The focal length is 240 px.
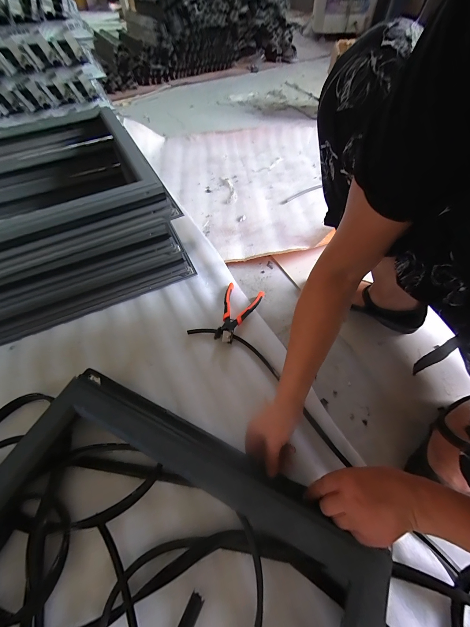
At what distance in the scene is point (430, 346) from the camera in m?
0.55

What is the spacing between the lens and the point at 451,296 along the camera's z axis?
37.4 centimetres

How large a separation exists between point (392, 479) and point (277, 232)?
0.65 metres

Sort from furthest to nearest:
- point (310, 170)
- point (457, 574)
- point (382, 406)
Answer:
1. point (310, 170)
2. point (382, 406)
3. point (457, 574)

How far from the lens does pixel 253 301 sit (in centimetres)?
62.2

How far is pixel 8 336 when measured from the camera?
579 mm

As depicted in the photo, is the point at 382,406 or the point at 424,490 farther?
the point at 382,406

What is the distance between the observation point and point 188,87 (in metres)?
1.65

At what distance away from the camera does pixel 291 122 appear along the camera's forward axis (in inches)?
46.30

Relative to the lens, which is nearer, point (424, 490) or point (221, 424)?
point (424, 490)

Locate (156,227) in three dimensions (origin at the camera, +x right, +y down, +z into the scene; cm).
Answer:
(-18.2, -20.1, 56.4)

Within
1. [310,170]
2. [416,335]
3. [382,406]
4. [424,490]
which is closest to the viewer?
[424,490]

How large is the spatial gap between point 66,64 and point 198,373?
1.11m

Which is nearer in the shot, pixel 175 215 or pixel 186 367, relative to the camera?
pixel 186 367

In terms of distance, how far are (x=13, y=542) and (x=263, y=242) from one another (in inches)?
31.05

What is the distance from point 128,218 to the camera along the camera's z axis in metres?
0.53

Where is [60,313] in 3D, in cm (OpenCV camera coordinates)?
(-42.7, -0.1, 59.5)

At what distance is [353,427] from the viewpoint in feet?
1.49

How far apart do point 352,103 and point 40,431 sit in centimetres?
61.3

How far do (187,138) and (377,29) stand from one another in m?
1.06

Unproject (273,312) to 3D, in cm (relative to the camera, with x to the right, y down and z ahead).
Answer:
(9.5, -0.2, 60.7)

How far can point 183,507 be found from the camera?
1.269 ft

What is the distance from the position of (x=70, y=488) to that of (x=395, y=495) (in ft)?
1.60
